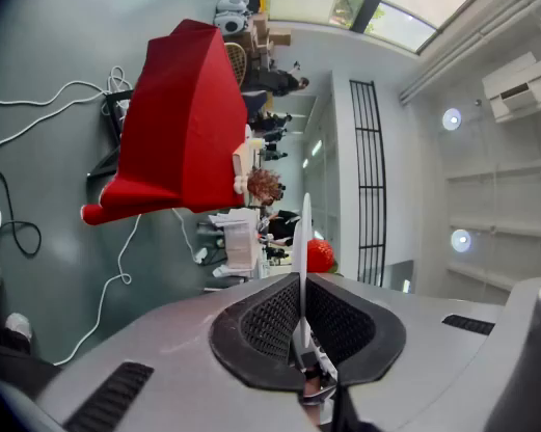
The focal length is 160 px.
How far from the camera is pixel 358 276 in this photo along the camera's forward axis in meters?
3.59

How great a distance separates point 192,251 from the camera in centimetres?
176.7

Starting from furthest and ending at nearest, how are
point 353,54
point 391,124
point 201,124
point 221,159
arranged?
1. point 391,124
2. point 353,54
3. point 221,159
4. point 201,124

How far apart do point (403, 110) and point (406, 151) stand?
1.30 m

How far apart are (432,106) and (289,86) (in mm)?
4658

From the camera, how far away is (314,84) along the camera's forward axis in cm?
348.1

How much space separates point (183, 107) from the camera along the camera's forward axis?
1.266 feet

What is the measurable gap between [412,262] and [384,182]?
8.911ft

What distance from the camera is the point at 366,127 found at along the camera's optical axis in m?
3.09

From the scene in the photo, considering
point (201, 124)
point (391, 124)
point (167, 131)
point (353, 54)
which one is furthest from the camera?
point (391, 124)

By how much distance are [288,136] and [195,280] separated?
5985mm

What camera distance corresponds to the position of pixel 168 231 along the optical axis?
1.37 m

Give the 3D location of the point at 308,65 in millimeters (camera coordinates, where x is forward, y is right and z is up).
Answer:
(2780, 802, 3690)

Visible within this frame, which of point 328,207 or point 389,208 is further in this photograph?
point 328,207

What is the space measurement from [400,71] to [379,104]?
1140 mm

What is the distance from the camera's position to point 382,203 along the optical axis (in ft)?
10.79

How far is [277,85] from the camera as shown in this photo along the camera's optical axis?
2.27 meters

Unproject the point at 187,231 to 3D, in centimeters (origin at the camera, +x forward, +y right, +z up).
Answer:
(167.3, -90.4, -17.5)

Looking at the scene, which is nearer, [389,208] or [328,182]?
[389,208]

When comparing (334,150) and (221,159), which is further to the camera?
(334,150)

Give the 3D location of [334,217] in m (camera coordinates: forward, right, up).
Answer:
(3.912, 1.682, -0.064)

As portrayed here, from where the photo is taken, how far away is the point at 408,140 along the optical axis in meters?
2.98

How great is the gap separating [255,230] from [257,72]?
2.73 meters
